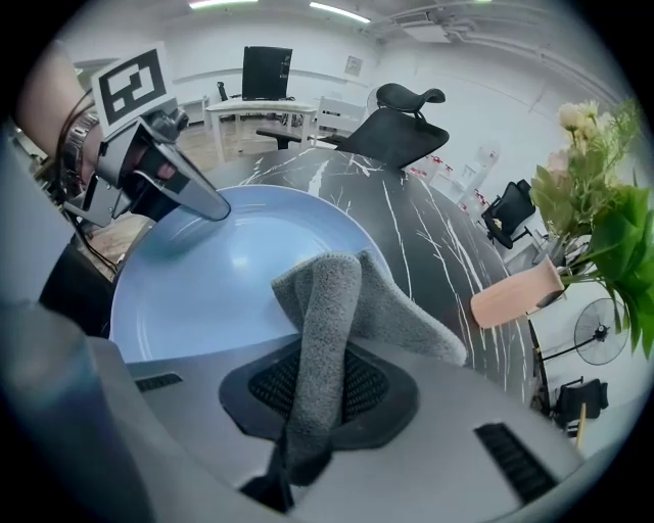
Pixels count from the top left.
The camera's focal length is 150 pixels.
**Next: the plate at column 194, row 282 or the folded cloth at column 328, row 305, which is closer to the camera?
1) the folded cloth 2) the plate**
1

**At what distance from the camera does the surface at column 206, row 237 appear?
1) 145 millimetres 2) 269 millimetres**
1

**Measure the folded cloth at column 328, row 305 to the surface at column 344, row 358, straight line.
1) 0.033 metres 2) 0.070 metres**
1

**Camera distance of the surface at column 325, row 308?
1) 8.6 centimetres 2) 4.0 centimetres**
1

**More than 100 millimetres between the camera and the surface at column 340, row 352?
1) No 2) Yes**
1

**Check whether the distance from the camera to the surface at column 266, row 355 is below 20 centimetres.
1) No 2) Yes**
2

